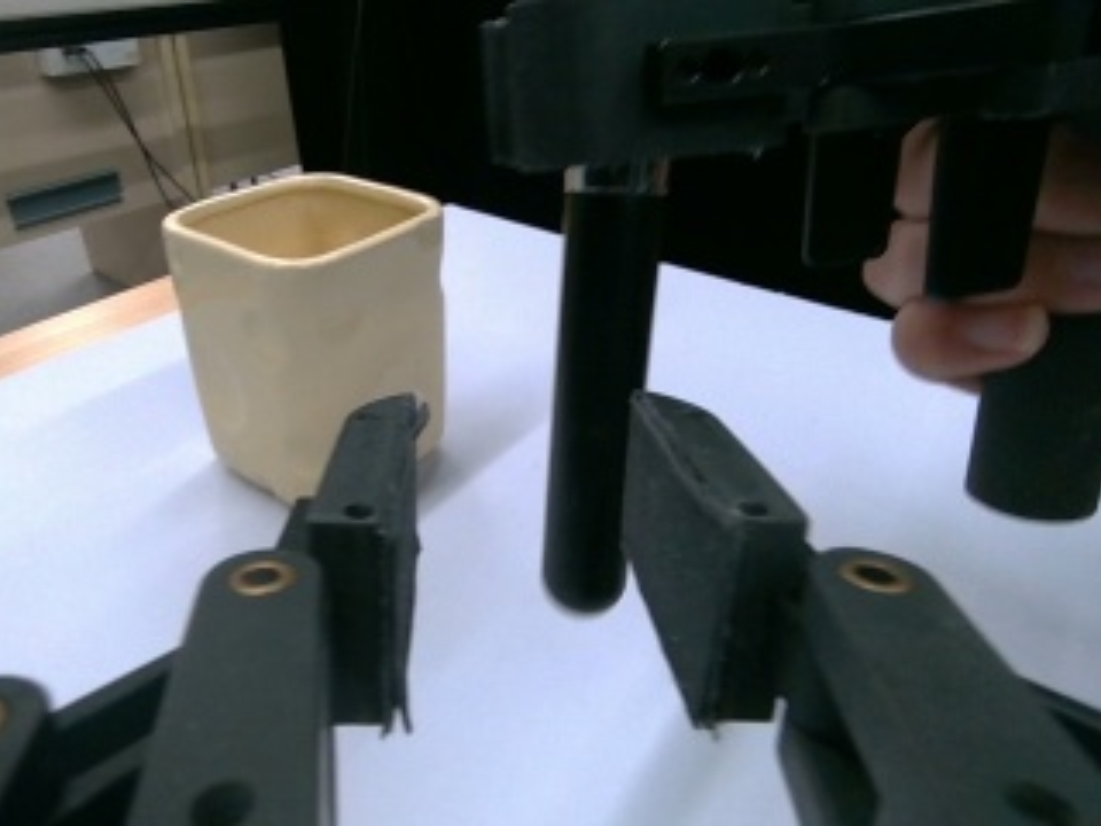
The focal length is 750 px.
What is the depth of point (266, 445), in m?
0.285
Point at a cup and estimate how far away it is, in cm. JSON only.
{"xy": [297, 283], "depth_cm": 23.5}
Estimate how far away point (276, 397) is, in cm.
26.4
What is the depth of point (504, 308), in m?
0.457
